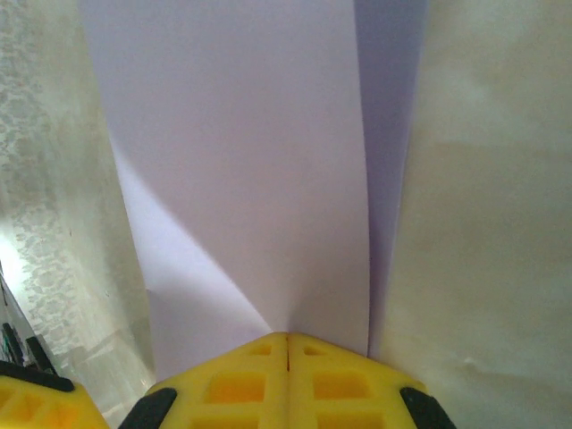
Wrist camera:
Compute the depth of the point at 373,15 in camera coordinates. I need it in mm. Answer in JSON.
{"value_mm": 59}
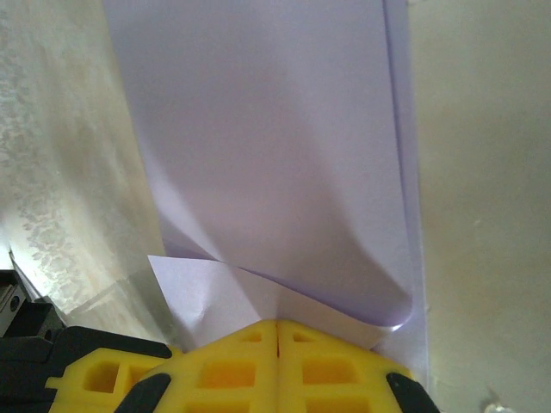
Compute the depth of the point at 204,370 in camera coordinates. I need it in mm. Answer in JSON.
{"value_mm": 69}
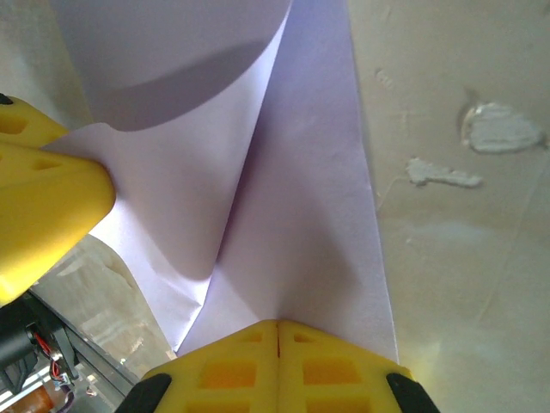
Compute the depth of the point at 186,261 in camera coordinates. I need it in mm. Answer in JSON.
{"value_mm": 110}
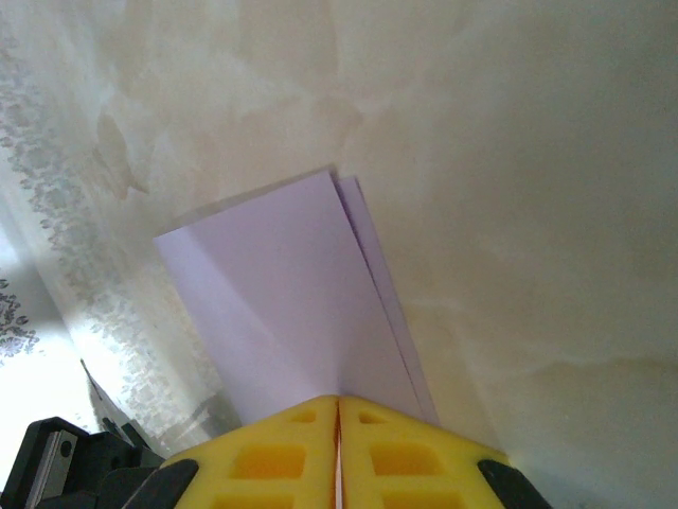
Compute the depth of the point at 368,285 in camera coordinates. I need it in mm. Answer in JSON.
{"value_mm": 70}
